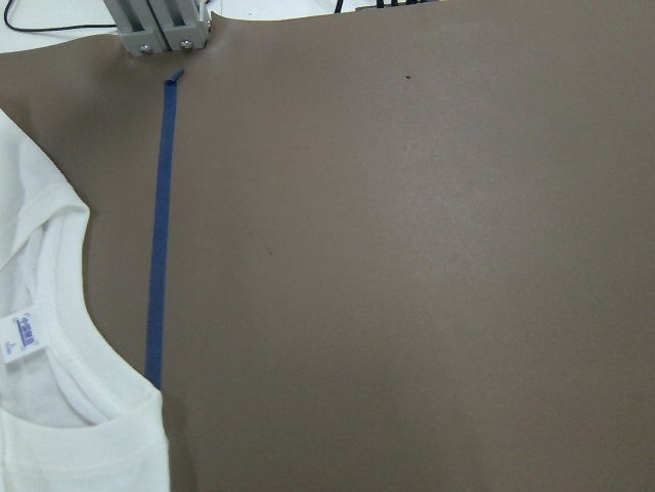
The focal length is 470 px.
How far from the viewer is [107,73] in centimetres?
39.1

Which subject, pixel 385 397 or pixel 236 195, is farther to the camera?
pixel 236 195

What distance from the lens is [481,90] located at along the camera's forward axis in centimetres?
35.3

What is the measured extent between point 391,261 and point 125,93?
10.04 inches

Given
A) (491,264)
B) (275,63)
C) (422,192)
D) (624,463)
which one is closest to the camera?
(624,463)

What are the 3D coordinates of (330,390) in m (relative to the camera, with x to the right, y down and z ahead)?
(0.001, 0.083, 0.269)

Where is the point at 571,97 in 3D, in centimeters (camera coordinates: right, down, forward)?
(17.6, -10.6, 34.4)

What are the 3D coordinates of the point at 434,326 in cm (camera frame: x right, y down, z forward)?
(6.2, 4.8, 27.9)

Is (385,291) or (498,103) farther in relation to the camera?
(498,103)

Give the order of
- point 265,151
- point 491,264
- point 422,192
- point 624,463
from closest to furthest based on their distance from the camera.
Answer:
1. point 624,463
2. point 491,264
3. point 422,192
4. point 265,151

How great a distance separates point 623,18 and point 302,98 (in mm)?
263

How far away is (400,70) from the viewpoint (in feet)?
1.21

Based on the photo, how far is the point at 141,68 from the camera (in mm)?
389

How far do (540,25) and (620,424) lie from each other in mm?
299

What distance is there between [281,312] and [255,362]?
0.03 metres

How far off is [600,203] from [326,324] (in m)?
0.19

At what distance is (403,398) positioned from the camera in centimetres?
26.3

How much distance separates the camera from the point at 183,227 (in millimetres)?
322

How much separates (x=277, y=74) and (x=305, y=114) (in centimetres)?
4.8

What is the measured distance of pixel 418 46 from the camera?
0.38 m

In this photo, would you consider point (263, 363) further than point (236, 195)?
No

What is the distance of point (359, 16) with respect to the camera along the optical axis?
1.299ft

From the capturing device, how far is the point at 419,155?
1.090 ft
